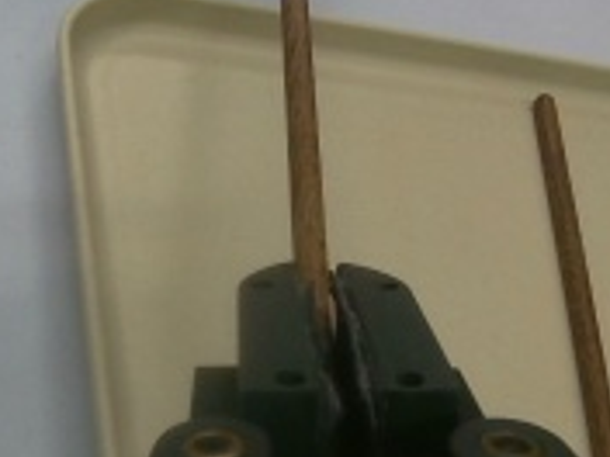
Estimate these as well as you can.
Q: Who's farther from the camera here, the beige tray at (109,264) or point (473,98)?
A. the beige tray at (109,264)
B. point (473,98)
A: B
Q: How far does the camera sit from point (112,119)?
A. 124 millimeters
B. 205 millimeters
C. 339 millimeters
A: B
Q: Figure out whether point (105,441) or point (604,240) is nearer the camera.
A. point (604,240)
B. point (105,441)
A: B
